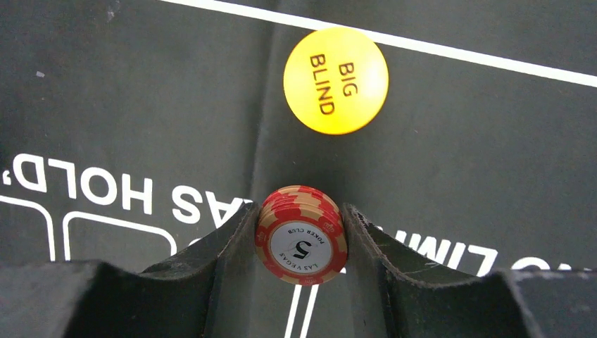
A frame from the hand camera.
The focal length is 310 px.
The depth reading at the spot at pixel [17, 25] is 15.0 centimetres.
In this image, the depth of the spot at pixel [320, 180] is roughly 16.4 centimetres.
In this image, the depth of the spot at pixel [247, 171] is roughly 16.5 centimetres.
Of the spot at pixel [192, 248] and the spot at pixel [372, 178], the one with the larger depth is the spot at pixel [372, 178].
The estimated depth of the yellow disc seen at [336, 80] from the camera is 14.3 centimetres.
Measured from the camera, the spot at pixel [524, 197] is 15.8 centimetres away.
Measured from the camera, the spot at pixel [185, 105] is 15.6 centimetres away.
